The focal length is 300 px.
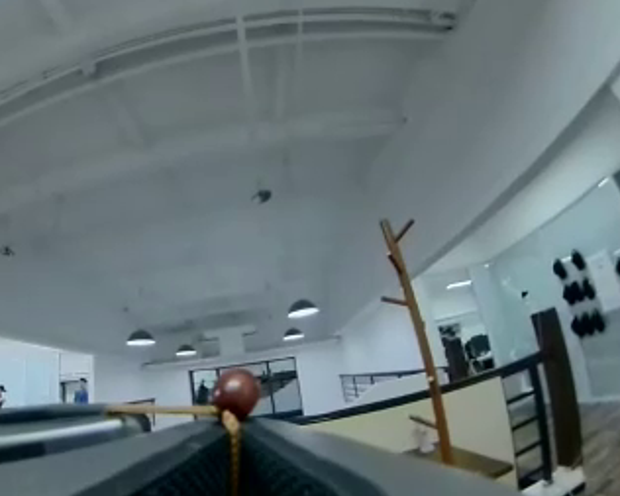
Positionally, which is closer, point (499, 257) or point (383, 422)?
point (383, 422)

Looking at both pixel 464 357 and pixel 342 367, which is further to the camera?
pixel 342 367

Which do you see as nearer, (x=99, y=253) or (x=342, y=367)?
(x=99, y=253)

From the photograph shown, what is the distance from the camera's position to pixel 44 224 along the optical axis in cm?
294.5

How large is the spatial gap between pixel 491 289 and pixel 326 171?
3.360 metres

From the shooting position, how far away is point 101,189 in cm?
289.2

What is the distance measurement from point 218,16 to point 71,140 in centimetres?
191.3

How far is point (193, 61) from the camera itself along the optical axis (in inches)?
81.43

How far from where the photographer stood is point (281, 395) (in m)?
6.597

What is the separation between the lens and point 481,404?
159.6 cm

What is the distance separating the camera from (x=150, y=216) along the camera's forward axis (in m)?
3.562

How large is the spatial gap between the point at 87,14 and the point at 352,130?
8.656 ft

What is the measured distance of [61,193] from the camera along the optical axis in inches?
105.31

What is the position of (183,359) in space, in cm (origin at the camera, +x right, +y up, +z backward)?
(-296.9, -271.6, -635.7)

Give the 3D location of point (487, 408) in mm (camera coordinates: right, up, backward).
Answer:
(1109, -928, -1587)

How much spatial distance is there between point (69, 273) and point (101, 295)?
0.917 metres

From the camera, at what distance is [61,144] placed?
222.7 centimetres

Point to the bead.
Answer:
(238,395)
